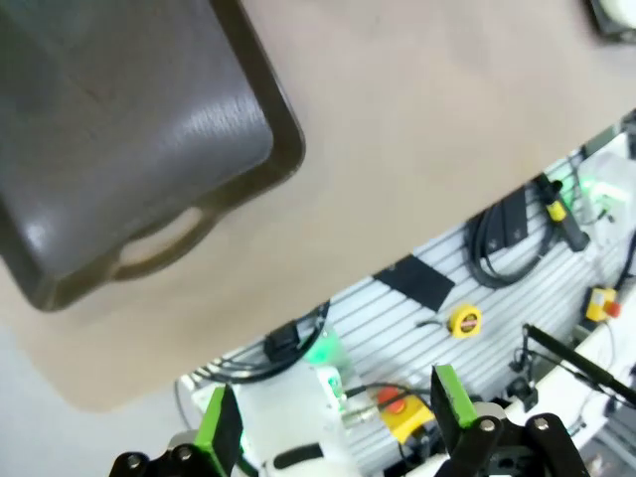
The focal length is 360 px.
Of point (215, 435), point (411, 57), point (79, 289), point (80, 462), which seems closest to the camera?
point (215, 435)

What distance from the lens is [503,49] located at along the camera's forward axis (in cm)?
32.9

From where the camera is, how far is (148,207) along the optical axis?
281 mm

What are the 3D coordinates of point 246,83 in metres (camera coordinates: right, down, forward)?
(-0.058, -0.132, 0.275)

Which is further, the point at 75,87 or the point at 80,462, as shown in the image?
the point at 80,462

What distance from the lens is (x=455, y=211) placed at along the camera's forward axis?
36.7 centimetres

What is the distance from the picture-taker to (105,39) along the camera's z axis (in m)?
0.228

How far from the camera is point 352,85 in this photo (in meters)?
0.301

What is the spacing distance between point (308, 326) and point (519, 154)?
14.26 inches

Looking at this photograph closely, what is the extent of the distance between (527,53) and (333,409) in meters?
0.522

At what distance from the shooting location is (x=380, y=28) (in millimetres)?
291

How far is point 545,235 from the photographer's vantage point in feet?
2.024

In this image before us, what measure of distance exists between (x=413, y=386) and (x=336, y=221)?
1.431 ft

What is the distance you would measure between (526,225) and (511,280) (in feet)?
0.356

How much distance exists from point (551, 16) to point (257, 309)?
0.513m

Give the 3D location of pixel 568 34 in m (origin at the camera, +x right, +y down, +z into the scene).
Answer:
(0.346, -0.289, 0.347)

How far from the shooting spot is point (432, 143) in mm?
338

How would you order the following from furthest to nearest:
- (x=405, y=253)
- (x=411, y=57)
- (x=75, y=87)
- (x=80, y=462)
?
(x=80, y=462) > (x=405, y=253) > (x=411, y=57) > (x=75, y=87)

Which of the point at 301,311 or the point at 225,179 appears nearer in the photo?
the point at 225,179

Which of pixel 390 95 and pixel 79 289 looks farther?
pixel 390 95

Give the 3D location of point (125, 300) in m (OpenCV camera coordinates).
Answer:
(-0.178, 0.052, 0.300)

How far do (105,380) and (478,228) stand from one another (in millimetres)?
559

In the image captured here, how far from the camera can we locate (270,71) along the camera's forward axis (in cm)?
25.4
